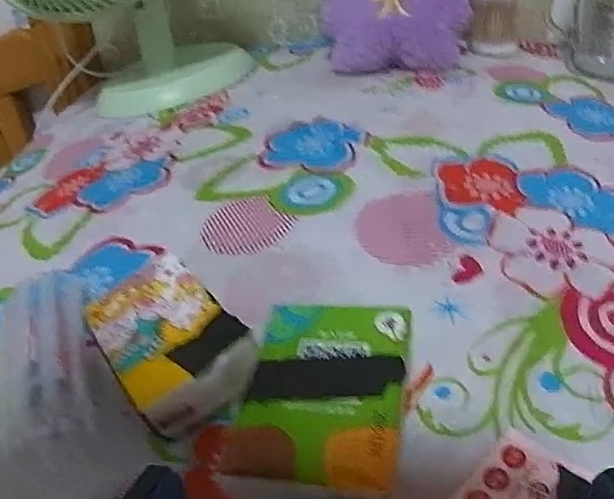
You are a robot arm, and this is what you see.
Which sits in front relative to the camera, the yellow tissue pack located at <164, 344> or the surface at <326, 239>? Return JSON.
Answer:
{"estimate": "yellow tissue pack located at <164, 344>"}
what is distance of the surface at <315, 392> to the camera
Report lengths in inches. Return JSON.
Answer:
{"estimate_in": 6.3}
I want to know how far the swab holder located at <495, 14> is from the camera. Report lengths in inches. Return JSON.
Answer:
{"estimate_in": 18.5}
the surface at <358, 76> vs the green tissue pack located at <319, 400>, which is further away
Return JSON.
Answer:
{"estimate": "surface at <358, 76>"}
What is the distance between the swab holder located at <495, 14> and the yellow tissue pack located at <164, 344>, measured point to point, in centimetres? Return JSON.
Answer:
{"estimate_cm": 46.1}
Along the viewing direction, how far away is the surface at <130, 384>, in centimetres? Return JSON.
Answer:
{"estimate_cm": 17.8}
